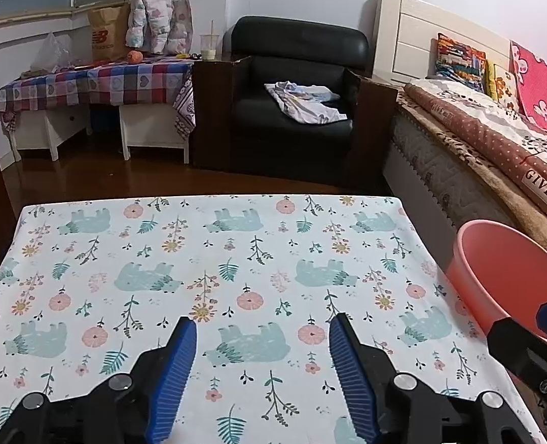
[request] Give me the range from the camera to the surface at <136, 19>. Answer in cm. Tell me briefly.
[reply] Maybe 128 centimeters.
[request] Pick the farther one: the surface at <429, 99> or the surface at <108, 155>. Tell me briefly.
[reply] I'd go with the surface at <108, 155>.
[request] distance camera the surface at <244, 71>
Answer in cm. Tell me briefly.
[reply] 144 centimeters, roughly.
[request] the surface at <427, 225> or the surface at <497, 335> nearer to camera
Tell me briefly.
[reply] The closer one is the surface at <497, 335>.
